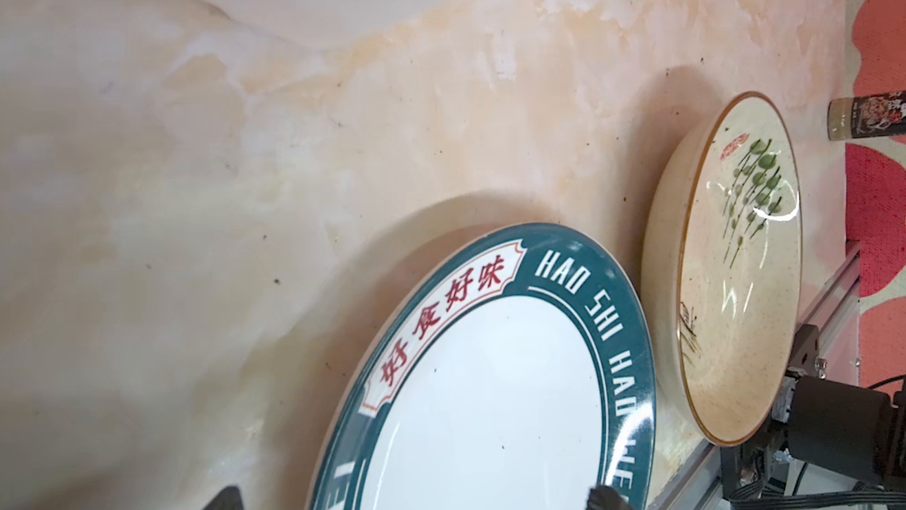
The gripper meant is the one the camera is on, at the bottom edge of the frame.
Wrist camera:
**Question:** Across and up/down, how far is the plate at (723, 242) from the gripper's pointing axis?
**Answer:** Right by 18.7 centimeters; down by 3.9 centimeters.

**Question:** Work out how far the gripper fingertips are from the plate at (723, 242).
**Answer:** Roughly 27.0 centimeters.

